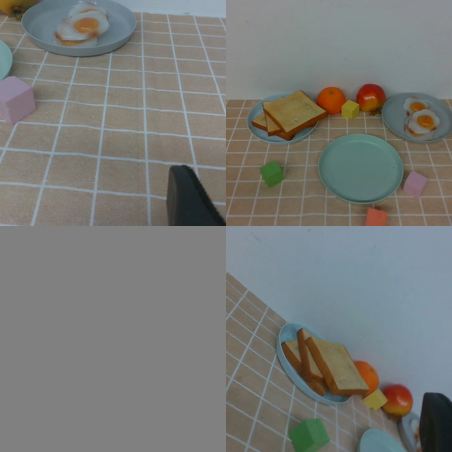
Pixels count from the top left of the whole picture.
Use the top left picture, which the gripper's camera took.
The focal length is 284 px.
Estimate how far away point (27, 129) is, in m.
0.317
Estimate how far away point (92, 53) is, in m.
0.422
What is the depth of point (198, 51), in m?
0.445
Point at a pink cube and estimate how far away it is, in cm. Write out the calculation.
Position in the image: (11, 100)
Edge pixels: (1, 81), (24, 117)
Size in the image = √((24 - 1)² + (117 - 81)²) = 43 px
Physical size ≈ 4.8 cm
Depth = focal length · physical size / size in the image = 284 · 4.8 / 43 = 31.7 cm
